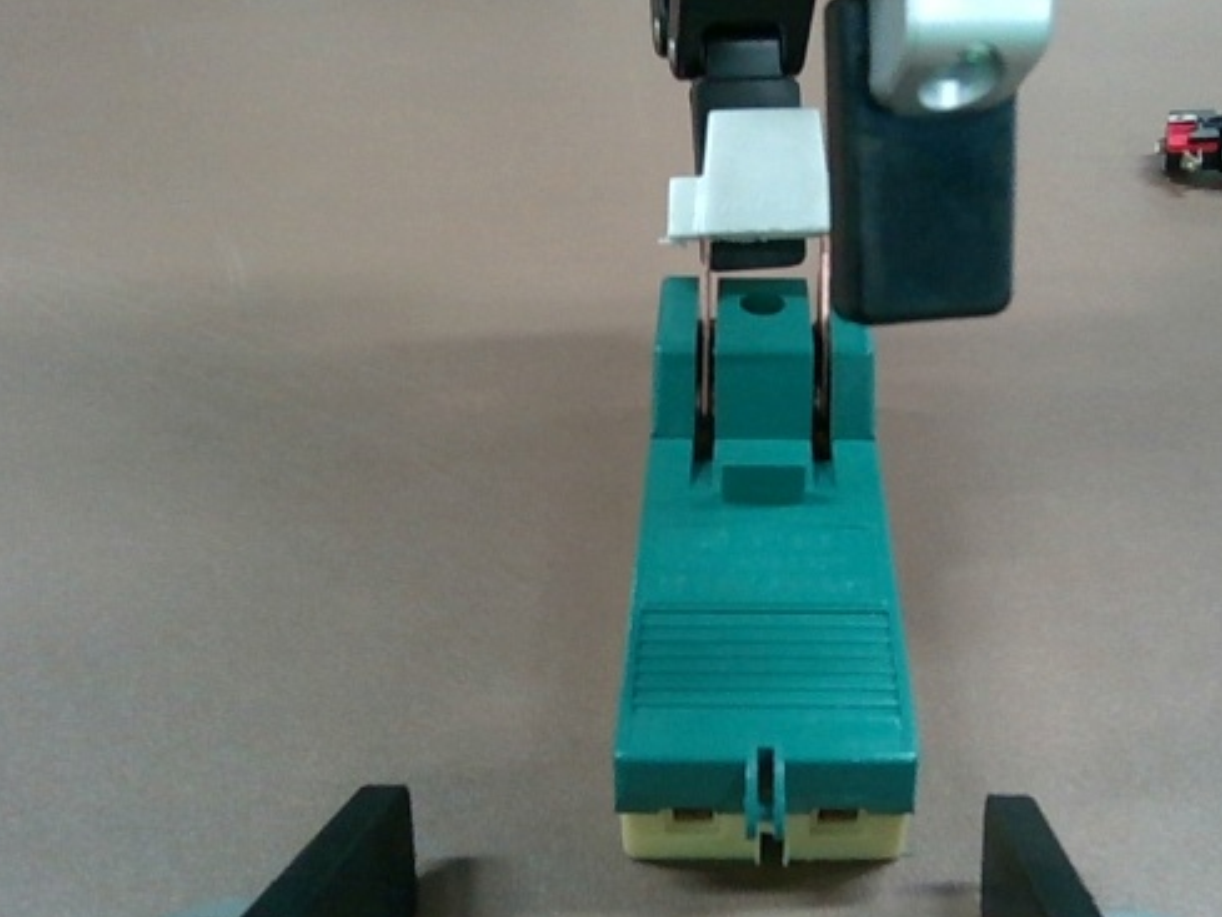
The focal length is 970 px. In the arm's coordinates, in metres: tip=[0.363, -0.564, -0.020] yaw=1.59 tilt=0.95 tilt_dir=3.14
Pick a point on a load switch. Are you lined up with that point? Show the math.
Load switch: at (765, 595)
Going straight down, the gripper lands at: (696, 849)
Gap right in the image ≈ 0.011 m
Gap up in the image ≈ 0.023 m
Image right, in the arm's axes = (cos(yaw), sin(yaw)) = (cos(1.59), sin(1.59)) = (-0.019, 1.000)
Image up, in the arm's axes = (-sin(yaw), cos(yaw)) = (-1.000, -0.019)
Move = gap right · image right + gap up · image up = 0.011 · (-0.019, 1.000) + 0.023 · (-1.000, -0.019) = (-0.023, 0.011) m
Goal = tip + move = (0.363, -0.564) + (-0.023, 0.011) = (0.340, -0.553) m
Distance to move = √((-0.023)² + 0.011²) = 0.025 m
Lined up (within 0.02 m)? 0.025 ≥ 0.02, so no
